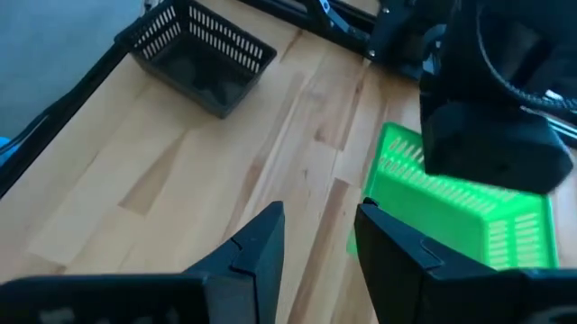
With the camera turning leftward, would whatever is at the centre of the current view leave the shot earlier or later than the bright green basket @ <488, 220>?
Later
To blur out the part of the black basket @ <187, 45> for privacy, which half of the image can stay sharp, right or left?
Right
